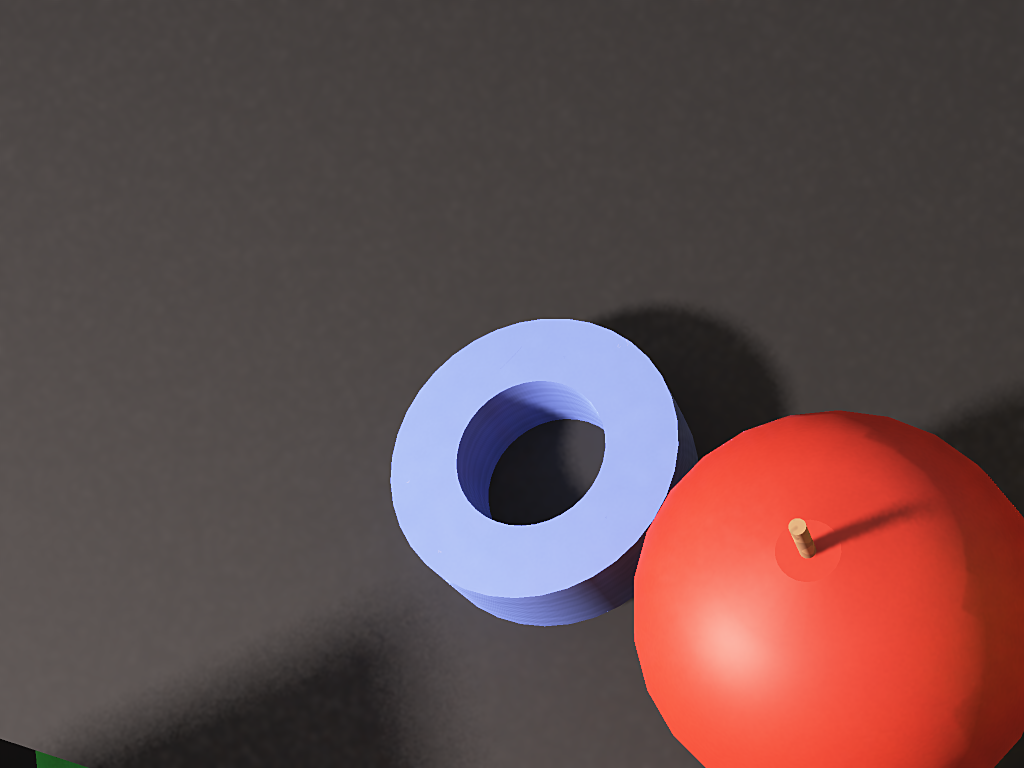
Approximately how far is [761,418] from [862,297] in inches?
1.35

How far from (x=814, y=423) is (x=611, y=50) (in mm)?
153

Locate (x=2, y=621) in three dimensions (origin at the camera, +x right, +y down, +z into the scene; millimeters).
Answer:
(-123, 57, 320)

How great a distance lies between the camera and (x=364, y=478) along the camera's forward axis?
0.30m

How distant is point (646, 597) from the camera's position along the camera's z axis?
214 millimetres

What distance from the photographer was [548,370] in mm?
277

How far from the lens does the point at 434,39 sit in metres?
0.36

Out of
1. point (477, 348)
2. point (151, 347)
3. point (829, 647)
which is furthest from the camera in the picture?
point (151, 347)

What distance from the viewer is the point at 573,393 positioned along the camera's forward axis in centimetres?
27.6

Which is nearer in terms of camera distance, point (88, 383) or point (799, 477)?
point (799, 477)

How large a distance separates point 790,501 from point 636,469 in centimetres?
6.1

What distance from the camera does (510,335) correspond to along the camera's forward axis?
11.18 inches

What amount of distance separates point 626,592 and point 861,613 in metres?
0.08

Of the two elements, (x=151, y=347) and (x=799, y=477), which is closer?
(x=799, y=477)

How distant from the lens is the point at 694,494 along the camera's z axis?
21.4 cm

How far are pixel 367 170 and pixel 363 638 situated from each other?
126 mm

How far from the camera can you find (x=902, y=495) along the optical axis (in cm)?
19.8

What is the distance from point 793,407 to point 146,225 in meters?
0.19

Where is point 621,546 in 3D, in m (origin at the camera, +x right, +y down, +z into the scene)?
(0.021, 0.031, 0.254)

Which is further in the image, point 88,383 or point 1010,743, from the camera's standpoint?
point 88,383

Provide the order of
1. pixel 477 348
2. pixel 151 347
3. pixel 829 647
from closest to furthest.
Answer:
1. pixel 829 647
2. pixel 477 348
3. pixel 151 347

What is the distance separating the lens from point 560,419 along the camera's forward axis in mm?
293

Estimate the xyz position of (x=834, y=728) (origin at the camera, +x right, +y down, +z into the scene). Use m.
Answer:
(0.047, 0.050, 0.192)
